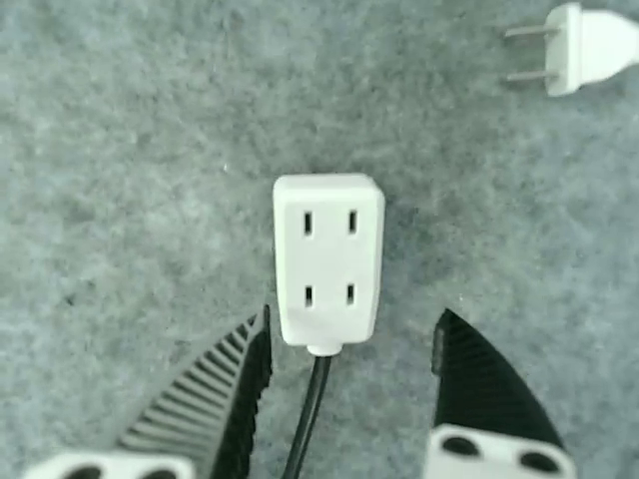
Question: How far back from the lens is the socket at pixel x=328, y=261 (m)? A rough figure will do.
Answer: 0.12 m.

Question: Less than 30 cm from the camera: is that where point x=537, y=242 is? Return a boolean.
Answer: true

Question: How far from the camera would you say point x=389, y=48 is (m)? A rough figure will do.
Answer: About 0.13 m from the camera.

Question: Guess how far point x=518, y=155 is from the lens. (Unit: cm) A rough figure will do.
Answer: Estimated at 15 cm.

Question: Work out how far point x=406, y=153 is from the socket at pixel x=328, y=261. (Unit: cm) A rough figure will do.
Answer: I get 5 cm.

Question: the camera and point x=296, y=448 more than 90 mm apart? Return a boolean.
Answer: true

